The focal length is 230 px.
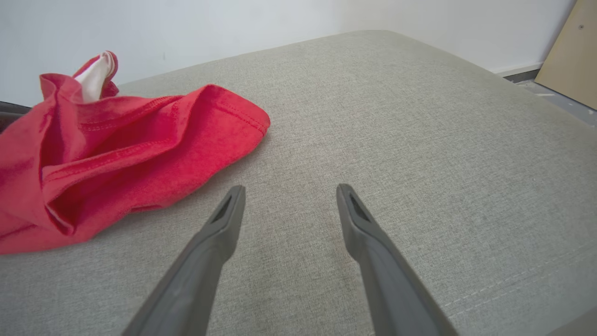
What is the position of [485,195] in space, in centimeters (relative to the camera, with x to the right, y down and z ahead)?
(13.6, 0.7, 16.3)

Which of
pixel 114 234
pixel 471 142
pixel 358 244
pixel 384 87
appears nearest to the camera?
pixel 358 244

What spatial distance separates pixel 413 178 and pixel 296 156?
0.313 feet

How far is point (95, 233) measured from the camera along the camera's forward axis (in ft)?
0.526

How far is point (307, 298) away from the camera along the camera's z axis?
0.445 feet

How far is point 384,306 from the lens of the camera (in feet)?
0.200

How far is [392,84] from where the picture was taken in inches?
10.07

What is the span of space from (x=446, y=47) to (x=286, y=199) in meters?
0.806

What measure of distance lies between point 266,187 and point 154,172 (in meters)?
0.080

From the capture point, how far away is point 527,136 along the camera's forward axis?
0.191 meters

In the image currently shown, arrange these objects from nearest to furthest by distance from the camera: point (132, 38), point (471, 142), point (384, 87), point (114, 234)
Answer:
point (114, 234), point (471, 142), point (384, 87), point (132, 38)

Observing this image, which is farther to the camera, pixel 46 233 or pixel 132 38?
pixel 132 38

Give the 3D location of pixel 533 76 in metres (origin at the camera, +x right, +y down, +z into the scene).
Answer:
(0.875, -0.406, 0.801)

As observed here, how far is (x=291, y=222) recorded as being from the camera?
162 mm

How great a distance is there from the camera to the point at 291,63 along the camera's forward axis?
12.80 inches

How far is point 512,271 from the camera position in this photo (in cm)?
13.8

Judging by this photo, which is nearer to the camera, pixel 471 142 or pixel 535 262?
pixel 535 262

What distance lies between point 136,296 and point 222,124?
133 mm

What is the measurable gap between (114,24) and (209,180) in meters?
0.562

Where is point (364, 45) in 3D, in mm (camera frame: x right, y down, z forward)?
(105, -226, 362)

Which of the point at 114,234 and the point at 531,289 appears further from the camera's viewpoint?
the point at 114,234

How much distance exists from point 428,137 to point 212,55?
1.862 ft

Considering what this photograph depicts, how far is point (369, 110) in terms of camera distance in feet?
0.743
